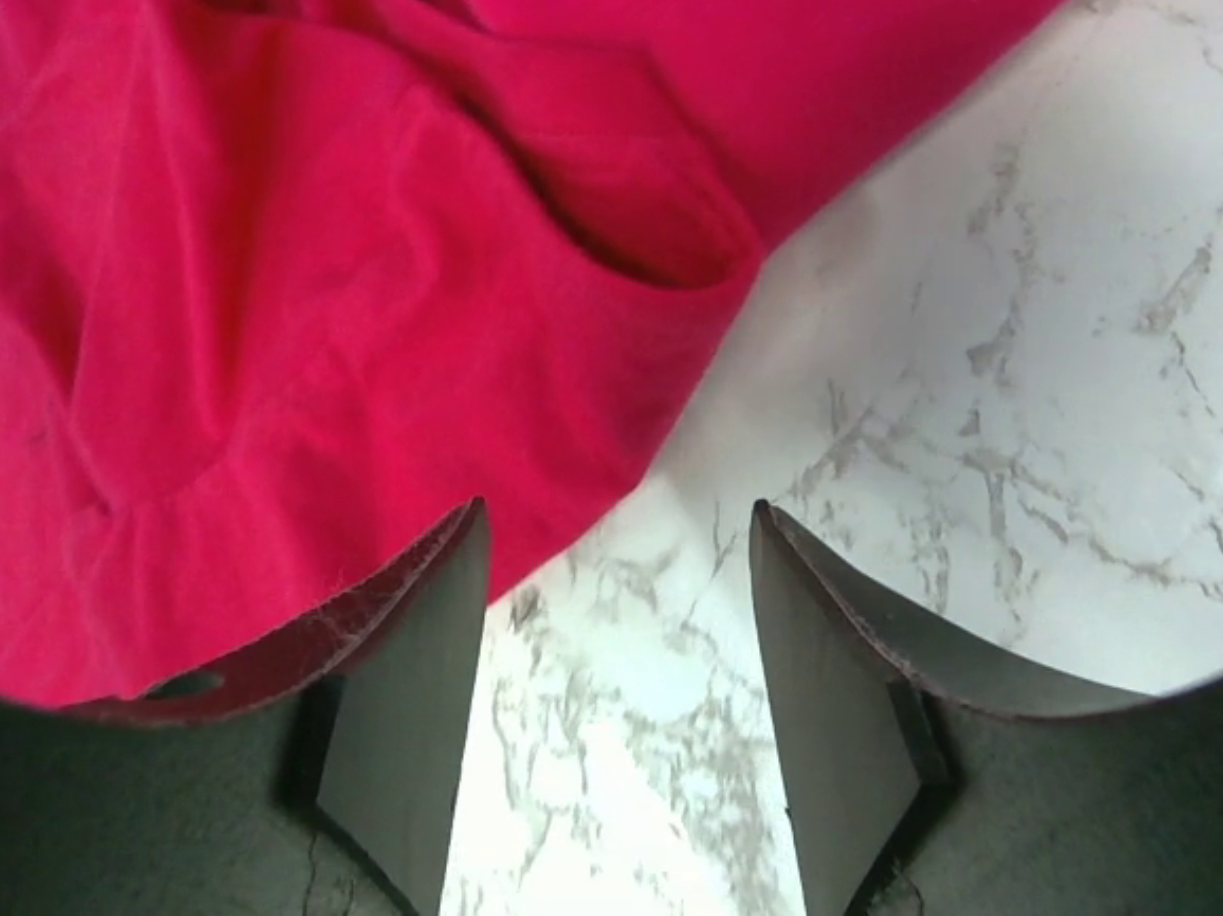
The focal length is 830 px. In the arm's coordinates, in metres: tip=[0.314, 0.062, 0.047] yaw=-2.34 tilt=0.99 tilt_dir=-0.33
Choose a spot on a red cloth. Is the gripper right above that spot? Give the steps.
Red cloth: pixel (371, 212)
Spot straight below the gripper: (705, 505)
Offset right in the image: about -0.080 m
Offset up in the image: about 0.068 m
Image right, in the arm's axes = (cos(yaw), sin(yaw)) = (cos(-2.34), sin(-2.34)) = (-0.696, -0.718)
Image up, in the arm's axes = (-sin(yaw), cos(yaw)) = (0.718, -0.696)
Move = offset right * image right + offset up * image up = -0.080 * (-0.696, -0.718) + 0.068 * (0.718, -0.696) = (0.105, 0.010) m
Goal = tip + move = (0.314, 0.062) + (0.105, 0.010) = (0.419, 0.072) m
Distance to move = sqrt(0.105^2 + 0.010^2) = 0.105 m
Lined up (within 0.02 m)? 0.105 >= 0.02, so no
